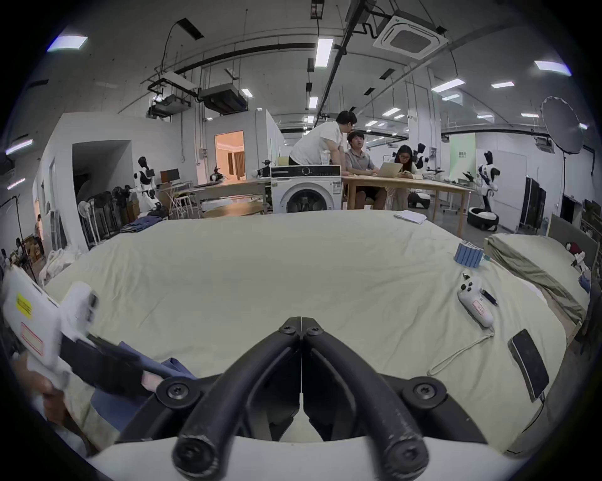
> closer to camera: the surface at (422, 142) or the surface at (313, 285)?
the surface at (313, 285)
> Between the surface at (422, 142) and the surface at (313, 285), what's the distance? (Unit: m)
6.99 metres
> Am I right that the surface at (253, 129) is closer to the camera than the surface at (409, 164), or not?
no
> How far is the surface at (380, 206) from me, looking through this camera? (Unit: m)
2.14 metres
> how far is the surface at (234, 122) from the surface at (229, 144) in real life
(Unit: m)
0.85 metres
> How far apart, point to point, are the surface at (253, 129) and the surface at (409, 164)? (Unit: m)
5.40 metres
